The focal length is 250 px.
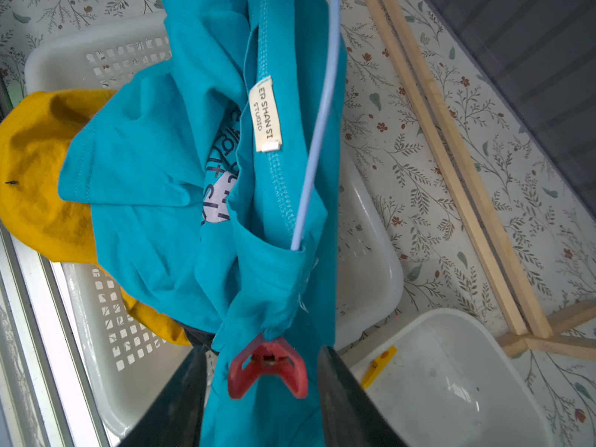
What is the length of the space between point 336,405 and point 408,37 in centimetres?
48.7

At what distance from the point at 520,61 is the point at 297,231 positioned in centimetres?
59.1

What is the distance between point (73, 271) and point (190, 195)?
0.112 meters

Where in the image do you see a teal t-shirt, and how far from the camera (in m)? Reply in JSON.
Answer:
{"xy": [158, 154], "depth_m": 0.152}

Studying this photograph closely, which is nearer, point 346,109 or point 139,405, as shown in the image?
point 139,405

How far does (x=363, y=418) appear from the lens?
0.065 m

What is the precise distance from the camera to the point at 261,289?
0.111 meters

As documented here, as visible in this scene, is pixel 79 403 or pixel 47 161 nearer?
pixel 47 161

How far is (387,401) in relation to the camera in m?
0.303

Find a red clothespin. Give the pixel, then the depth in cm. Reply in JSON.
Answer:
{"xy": [268, 367], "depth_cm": 10.8}

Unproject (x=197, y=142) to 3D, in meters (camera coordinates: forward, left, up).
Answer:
(0.150, 0.064, 0.047)

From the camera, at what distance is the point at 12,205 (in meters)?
0.159

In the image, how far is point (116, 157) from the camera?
15.5 cm

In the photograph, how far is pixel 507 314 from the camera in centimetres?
37.4

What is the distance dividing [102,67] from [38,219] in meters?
0.175

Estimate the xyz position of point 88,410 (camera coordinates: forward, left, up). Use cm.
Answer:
(23.7, 22.0, -18.3)

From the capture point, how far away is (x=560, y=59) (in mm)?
443

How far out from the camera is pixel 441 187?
412 millimetres

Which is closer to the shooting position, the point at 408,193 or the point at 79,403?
the point at 79,403
